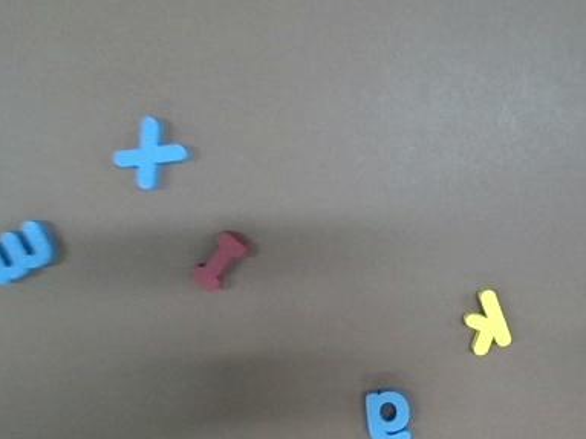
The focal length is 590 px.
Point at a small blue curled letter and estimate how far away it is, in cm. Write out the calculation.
Location: (23, 251)
Endpoints: (9, 233), (28, 271)
Apparent size = √((28 − 9)² + (271 − 233)²) = 42 px
Physical size ≈ 2.3 cm
Depth = focal length × physical size ÷ apparent size = 590 × 2.3 ÷ 42 = 32.3 cm
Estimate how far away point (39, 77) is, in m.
0.31
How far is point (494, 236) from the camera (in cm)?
32.6
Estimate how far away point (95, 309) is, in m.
0.33
